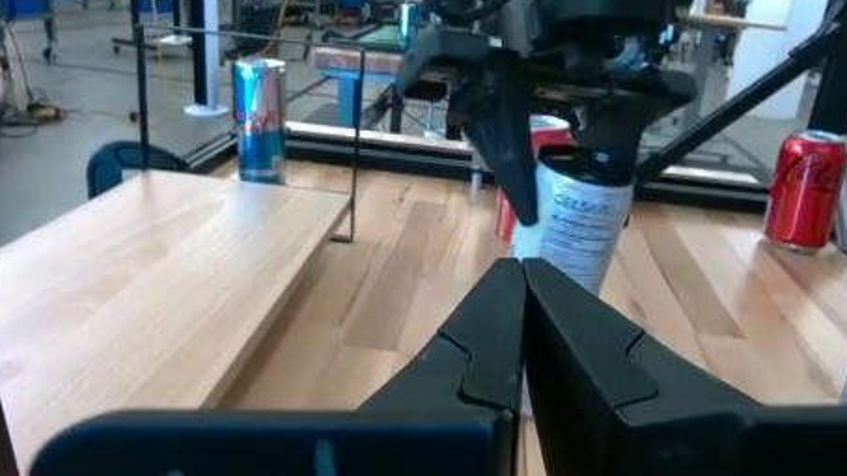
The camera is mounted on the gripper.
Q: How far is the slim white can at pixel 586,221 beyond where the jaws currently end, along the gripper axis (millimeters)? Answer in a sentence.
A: Along the gripper's pointing direction, the slim white can at pixel 586,221 lies ahead of the fingertips by 192 mm.
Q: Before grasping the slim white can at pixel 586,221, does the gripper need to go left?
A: no
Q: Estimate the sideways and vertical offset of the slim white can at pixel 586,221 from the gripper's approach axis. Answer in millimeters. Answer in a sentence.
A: In gripper coordinates, pointing the fingers straight at the slim white can at pixel 586,221 calls for a shift of 50 mm to the right and 70 mm down.
